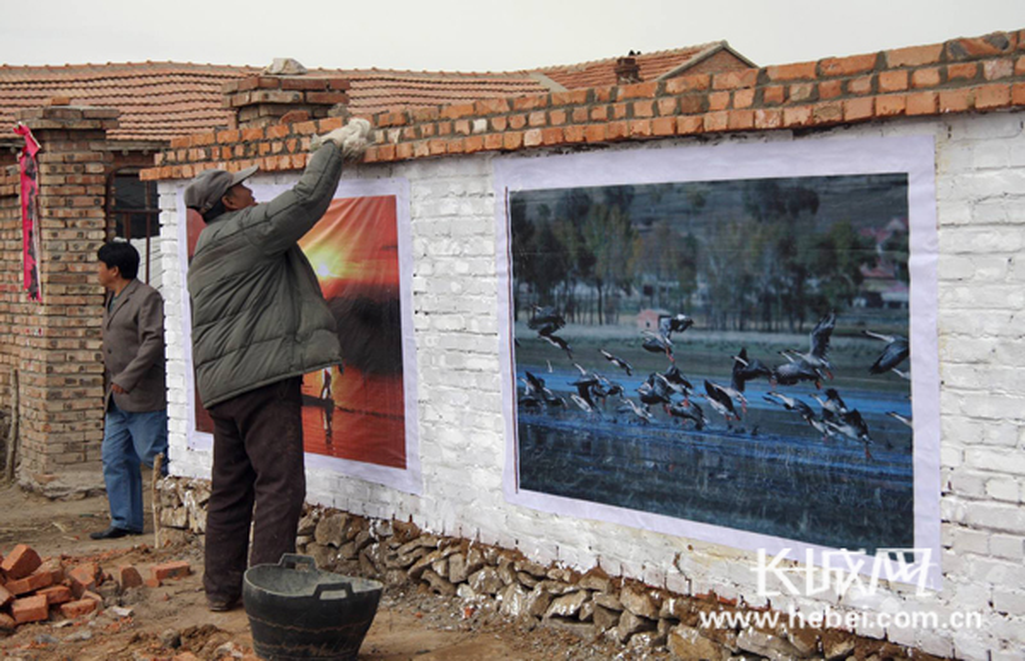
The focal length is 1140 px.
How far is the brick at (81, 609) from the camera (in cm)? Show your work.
Edge pixels: (59, 612), (99, 602)
Real span ≈ 20.6 cm
Apparent span = sqrt((99 - 59)^2 + (612 - 602)^2) = 41 px
Distance from the camera = focal length * real span / apparent span = 1140 * 20.6 / 41 = 572.8 cm
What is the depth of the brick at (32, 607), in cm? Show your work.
Edge pixels: (10, 613), (49, 606)
Real span ≈ 19.4 cm
Apparent span = sqrt((49 - 10)^2 + (613 - 606)^2) = 40 px
Distance from the camera = focal length * real span / apparent span = 1140 * 19.4 / 40 = 552.9 cm
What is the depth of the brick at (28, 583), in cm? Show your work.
Edge pixels: (7, 590), (52, 577)
Real span ≈ 23.7 cm
Apparent span = sqrt((52 - 7)^2 + (590 - 577)^2) = 47 px
Distance from the camera = focal length * real span / apparent span = 1140 * 23.7 / 47 = 574.9 cm
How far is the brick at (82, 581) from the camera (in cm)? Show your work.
Edge pixels: (69, 579), (100, 569)
Real span ≈ 17.9 cm
Apparent span = sqrt((100 - 69)^2 + (579 - 569)^2) = 33 px
Distance from the camera = focal length * real span / apparent span = 1140 * 17.9 / 33 = 618.4 cm
